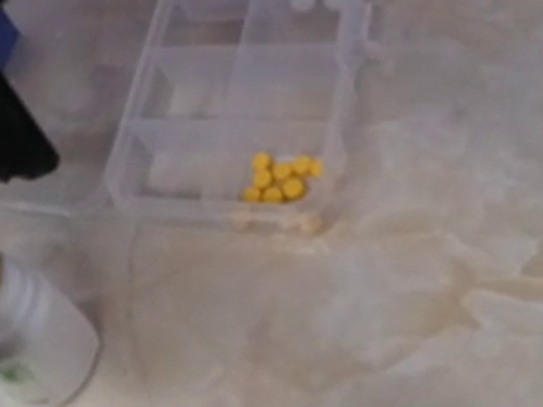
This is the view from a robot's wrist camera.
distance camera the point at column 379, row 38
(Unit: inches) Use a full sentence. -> In this image, the depth of the point at column 379, row 38 is roughly 10.7 inches.
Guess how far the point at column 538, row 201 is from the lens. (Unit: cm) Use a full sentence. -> The camera is separated from the point at column 538, row 201 by 23.2 centimetres.
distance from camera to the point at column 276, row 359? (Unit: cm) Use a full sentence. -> From the viewpoint of this photo, the point at column 276, row 359 is 23.6 centimetres away.
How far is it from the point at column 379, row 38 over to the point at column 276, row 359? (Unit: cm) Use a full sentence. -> The actual distance between the point at column 379, row 38 and the point at column 276, row 359 is close to 10.1 centimetres.
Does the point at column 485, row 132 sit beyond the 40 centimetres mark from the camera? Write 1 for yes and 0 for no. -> 0
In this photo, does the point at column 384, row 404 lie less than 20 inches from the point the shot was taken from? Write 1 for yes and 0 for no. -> 1
